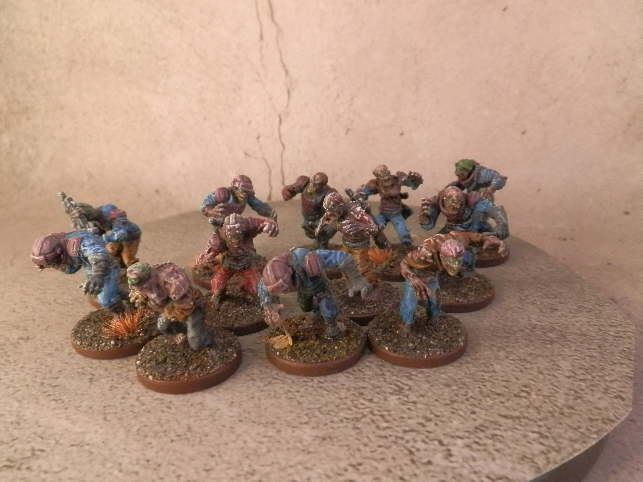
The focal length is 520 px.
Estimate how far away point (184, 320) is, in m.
0.111
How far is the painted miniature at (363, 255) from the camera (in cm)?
14.4
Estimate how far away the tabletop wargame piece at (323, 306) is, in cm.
12.6
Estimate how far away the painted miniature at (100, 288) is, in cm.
13.6
